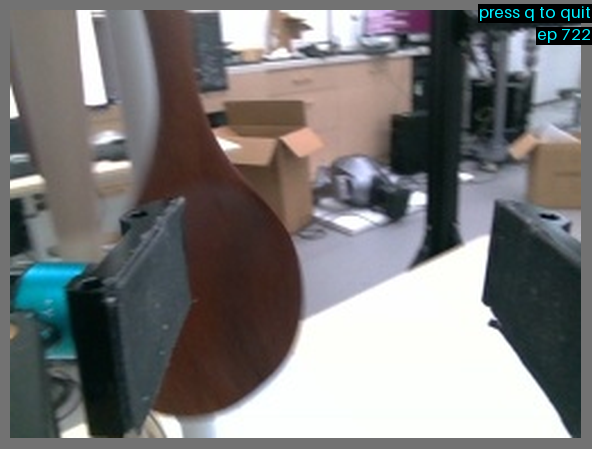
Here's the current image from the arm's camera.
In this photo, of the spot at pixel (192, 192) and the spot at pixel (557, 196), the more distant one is the spot at pixel (557, 196).
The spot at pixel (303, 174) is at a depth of 259.6 cm.
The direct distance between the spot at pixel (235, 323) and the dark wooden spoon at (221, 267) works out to 2.3 cm.
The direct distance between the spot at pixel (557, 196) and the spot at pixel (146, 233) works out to 298.1 cm.
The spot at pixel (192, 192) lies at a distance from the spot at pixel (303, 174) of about 244.1 cm.
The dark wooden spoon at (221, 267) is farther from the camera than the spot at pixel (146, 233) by 8.7 cm.
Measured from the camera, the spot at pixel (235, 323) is 18.4 cm away.
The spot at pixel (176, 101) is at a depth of 16.1 cm.
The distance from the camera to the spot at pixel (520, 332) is 9.5 cm.
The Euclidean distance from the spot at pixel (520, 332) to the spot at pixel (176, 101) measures 12.2 cm.
